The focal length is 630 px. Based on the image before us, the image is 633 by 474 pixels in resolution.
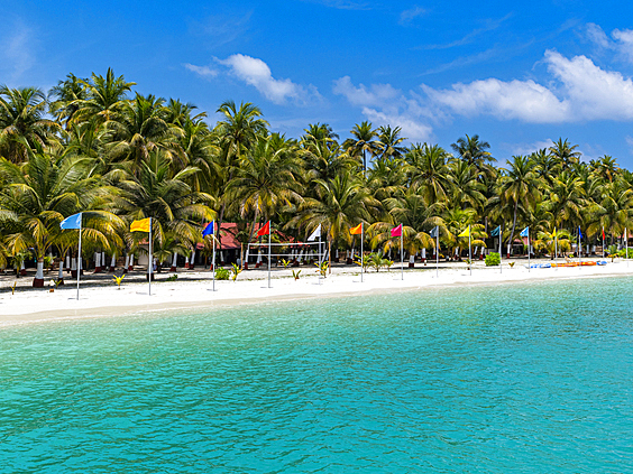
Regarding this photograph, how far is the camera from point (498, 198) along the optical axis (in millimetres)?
74927

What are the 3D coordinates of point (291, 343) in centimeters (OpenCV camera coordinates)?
(-75, 340, 2080)

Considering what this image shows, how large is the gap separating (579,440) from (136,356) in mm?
12700

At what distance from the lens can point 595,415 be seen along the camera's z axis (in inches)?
470

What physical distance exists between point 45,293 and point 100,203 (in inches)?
217

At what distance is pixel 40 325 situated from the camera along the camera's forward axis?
25.0 meters

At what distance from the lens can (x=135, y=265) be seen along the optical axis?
6056 cm

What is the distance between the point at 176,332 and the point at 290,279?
2223 cm

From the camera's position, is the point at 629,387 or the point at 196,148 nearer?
the point at 629,387

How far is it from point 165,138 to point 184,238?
40.7ft

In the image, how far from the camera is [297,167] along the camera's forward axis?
5815 centimetres

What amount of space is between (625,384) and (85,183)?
30.1 m

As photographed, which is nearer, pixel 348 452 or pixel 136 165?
pixel 348 452

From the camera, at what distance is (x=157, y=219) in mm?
42764

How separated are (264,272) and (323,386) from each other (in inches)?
1603

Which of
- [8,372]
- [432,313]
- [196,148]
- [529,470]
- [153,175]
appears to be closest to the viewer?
[529,470]

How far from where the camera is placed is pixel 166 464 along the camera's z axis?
34.8 feet

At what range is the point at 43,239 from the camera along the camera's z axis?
1325 inches

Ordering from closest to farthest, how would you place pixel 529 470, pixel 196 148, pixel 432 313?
pixel 529 470
pixel 432 313
pixel 196 148

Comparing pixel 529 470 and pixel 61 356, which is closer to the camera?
pixel 529 470

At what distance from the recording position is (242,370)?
55.8ft

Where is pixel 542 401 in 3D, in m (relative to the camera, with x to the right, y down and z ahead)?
(4.77, 3.49, 13.06)

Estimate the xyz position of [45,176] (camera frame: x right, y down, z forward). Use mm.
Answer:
(-13731, -3169, 34535)
